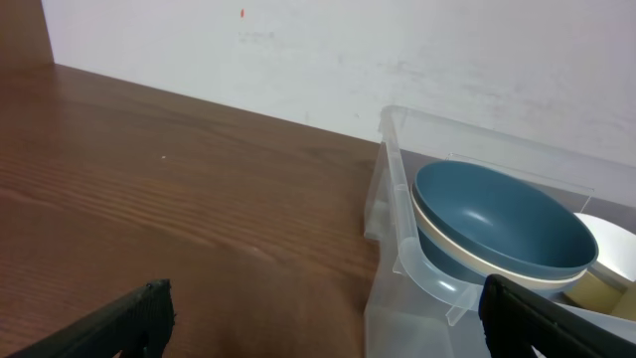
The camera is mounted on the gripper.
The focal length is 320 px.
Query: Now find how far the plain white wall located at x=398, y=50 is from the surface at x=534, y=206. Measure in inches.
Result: 12.6in
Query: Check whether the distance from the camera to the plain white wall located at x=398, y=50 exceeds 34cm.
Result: yes
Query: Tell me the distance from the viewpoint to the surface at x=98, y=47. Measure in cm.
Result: 58.5cm
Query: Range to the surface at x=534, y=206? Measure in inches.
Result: 13.7in
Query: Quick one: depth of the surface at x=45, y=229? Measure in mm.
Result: 292mm
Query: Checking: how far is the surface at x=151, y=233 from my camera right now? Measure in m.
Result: 0.315m
